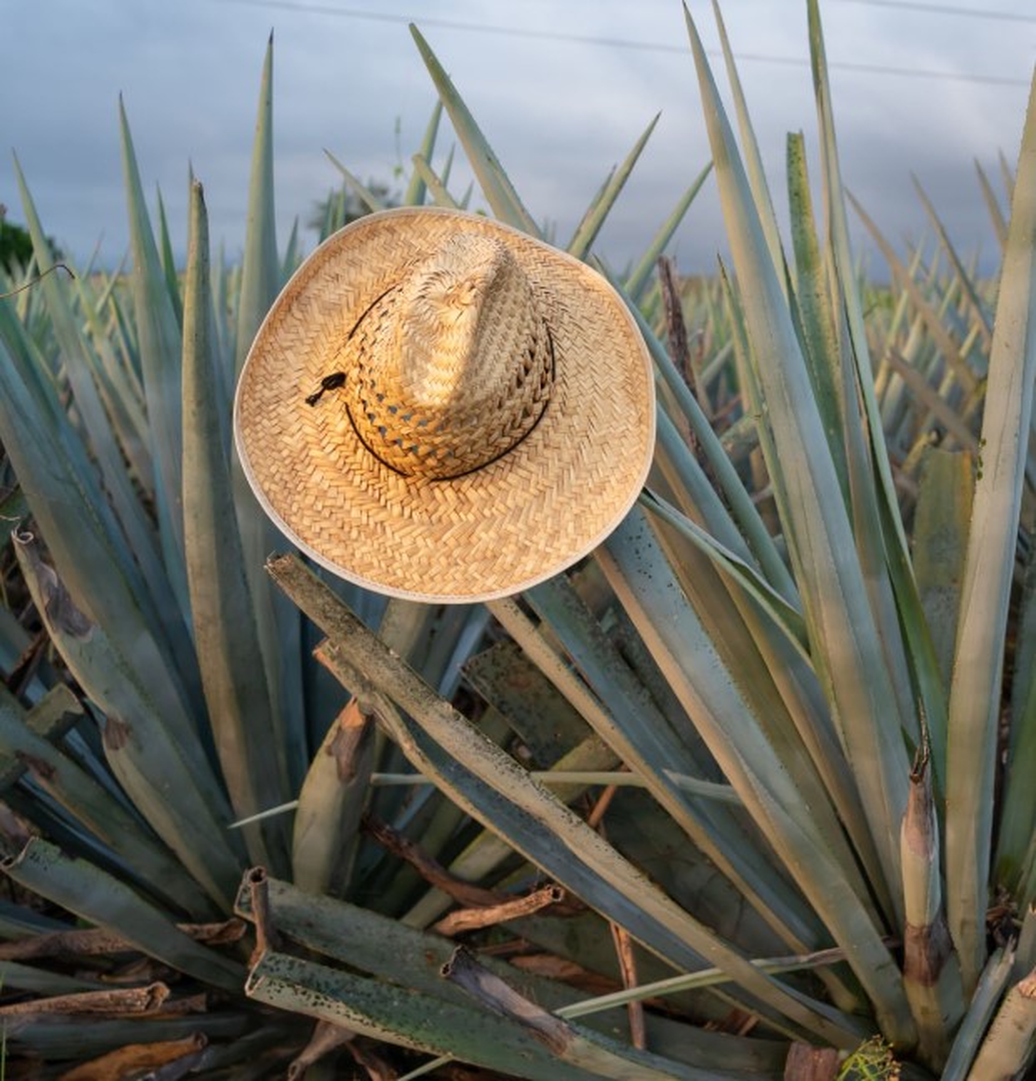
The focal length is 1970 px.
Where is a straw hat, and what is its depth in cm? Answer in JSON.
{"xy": [444, 407], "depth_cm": 161.9}
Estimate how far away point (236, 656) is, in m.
1.853
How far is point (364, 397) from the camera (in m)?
1.658
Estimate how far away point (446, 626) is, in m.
2.106
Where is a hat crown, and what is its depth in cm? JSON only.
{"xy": [451, 362], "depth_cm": 161.6}
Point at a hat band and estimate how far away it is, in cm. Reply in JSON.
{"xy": [461, 471], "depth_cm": 168.6}
